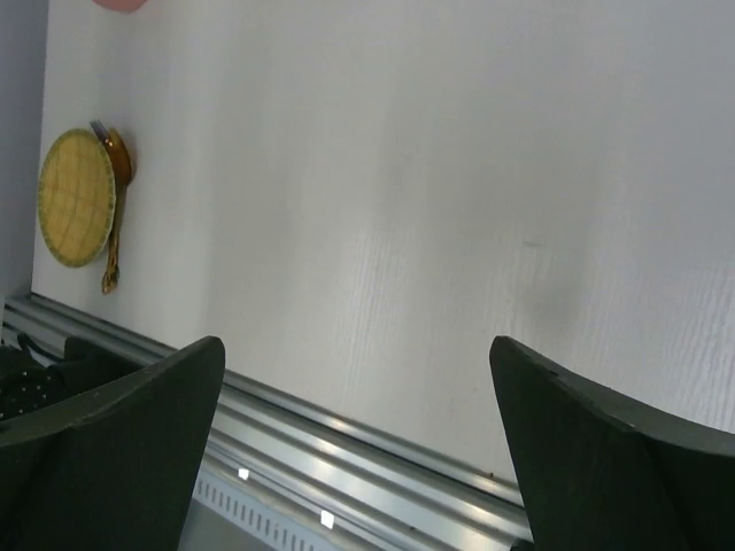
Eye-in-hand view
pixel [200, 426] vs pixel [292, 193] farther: Pixel [292, 193]
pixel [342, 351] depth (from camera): 39.7 centimetres
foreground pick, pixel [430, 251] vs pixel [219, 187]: Pixel [430, 251]
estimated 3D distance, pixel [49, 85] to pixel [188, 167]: 34.2 centimetres
